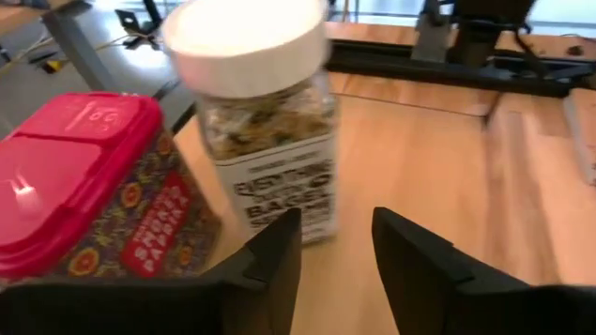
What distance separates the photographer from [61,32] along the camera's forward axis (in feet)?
3.772

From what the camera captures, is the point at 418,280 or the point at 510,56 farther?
the point at 510,56

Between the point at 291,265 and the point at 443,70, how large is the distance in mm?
472

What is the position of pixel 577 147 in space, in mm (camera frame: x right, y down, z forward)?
(343, -24, 365)

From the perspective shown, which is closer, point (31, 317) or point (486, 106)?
point (31, 317)

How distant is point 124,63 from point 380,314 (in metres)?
2.627

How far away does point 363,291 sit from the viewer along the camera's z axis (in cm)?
28.1

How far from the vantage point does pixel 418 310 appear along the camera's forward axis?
6.9 cm

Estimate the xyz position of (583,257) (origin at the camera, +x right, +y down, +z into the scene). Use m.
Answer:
(0.270, 0.085, 0.281)

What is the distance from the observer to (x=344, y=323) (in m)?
0.264

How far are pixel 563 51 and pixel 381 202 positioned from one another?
422mm

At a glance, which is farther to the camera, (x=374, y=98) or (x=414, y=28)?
(x=414, y=28)

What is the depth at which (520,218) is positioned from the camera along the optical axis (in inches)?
12.32

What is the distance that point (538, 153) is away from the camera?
368mm

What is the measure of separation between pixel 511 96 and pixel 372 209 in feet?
0.974

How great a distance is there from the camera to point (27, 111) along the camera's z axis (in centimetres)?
196.3

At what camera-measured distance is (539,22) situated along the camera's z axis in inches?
81.35
